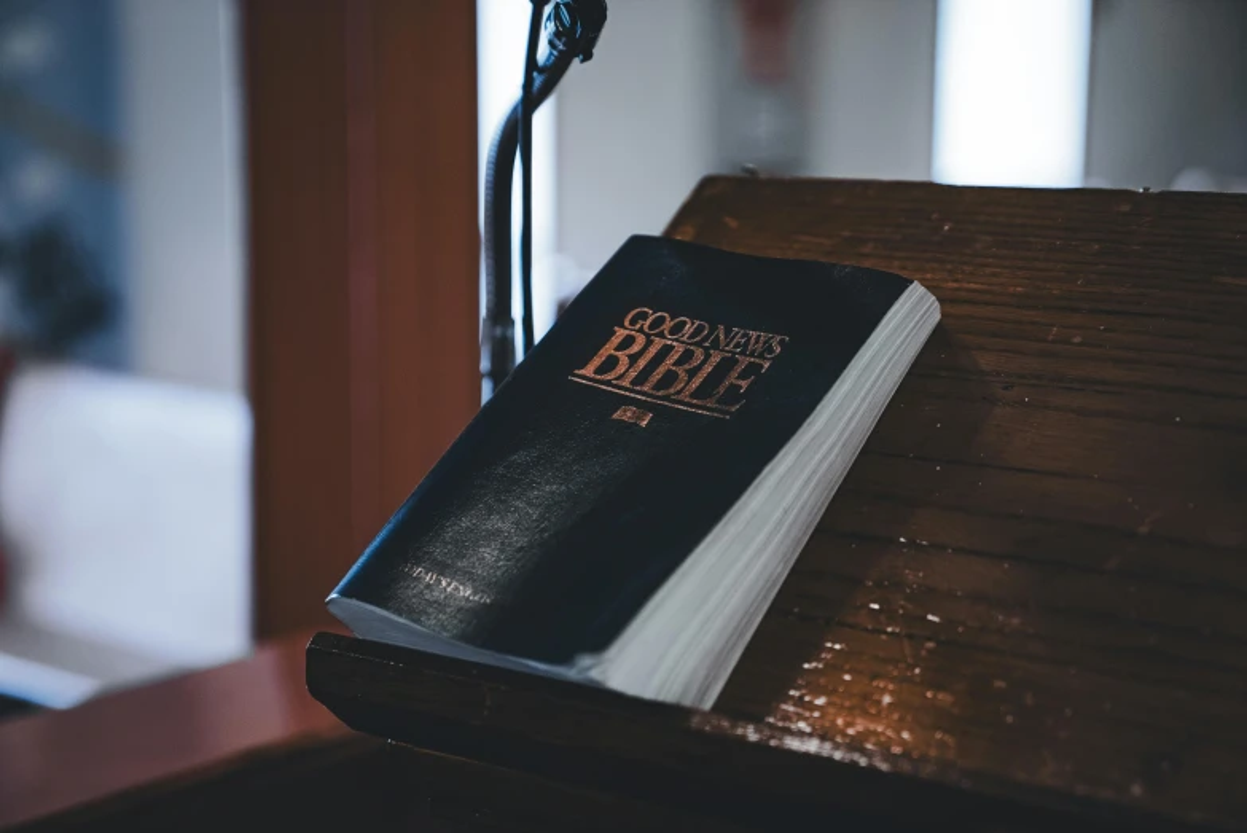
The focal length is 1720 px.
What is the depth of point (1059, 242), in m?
0.69
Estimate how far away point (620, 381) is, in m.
0.60
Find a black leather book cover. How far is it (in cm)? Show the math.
Position in the image: (617, 443)
Endpoints: (411, 620), (851, 266)
Size in the image = √((851 − 411)² + (620 − 266)²) = 565 px
True size ≈ 19.0 cm
Distance = focal length × true size / size in the image = 1720 × 19.0 / 565 = 57.8 cm
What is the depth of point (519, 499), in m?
0.57
